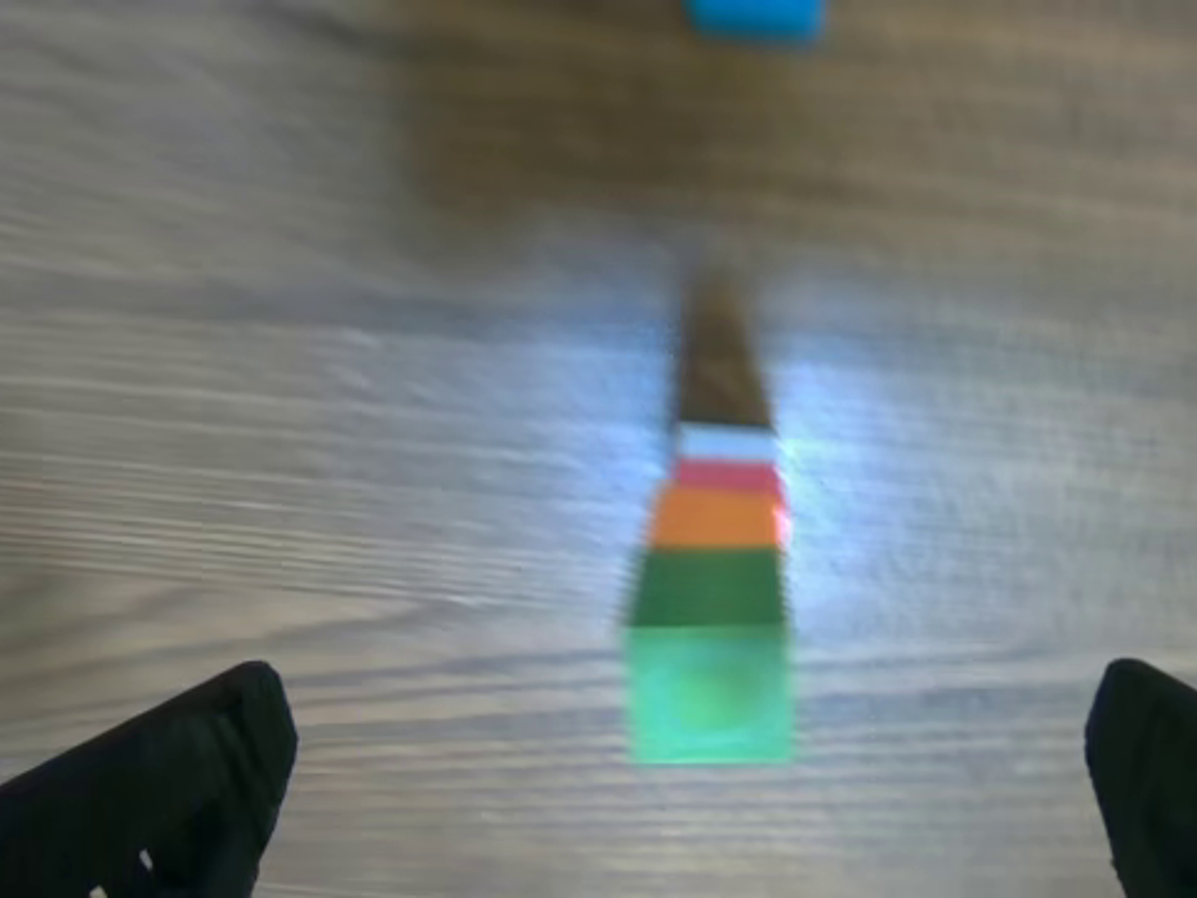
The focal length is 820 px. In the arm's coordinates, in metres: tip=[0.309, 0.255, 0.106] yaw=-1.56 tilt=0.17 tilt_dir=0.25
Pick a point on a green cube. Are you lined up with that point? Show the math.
Green cube: pixel (706, 692)
Where the gripper would land: (691, 577)
Offset right in the picture: about 0.003 m
Offset up in the picture: about -0.014 m
Picture right, in the arm's axes = (cos(yaw), sin(yaw)) = (cos(-1.56), sin(-1.56)) = (0.011, -1.000)
Picture up, in the arm's axes = (-sin(yaw), cos(yaw)) = (1.000, 0.011)
Move = offset right * picture right + offset up * picture up = 0.003 * (0.011, -1.000) + (-0.014) * (1.000, 0.011) = (-0.014, -0.003) m
New position = tip + move = (0.309, 0.255) + (-0.014, -0.003) = (0.295, 0.252) m
Length of the move = sqrt((-0.014)^2 + (-0.003)^2) = 0.014 m
Lined up (within 0.02 m)? 0.014 < 0.02, so yes
